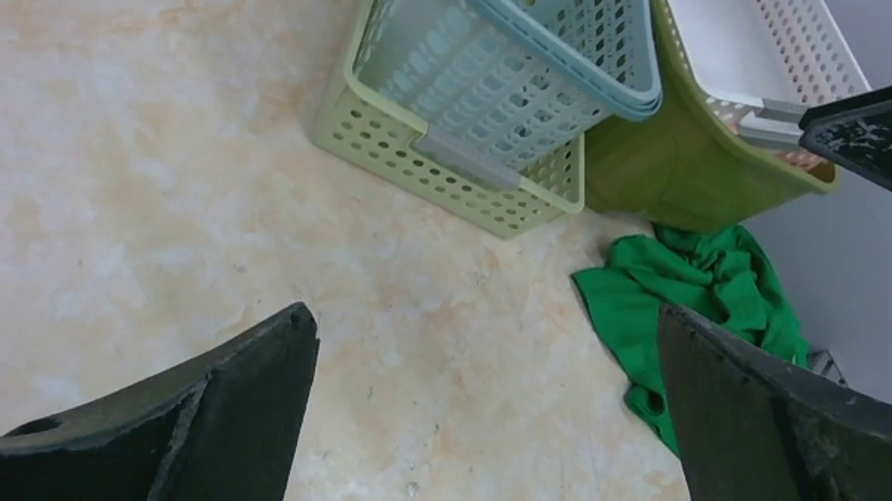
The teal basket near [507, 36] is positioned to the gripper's right.
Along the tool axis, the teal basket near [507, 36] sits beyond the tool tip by 224 mm.
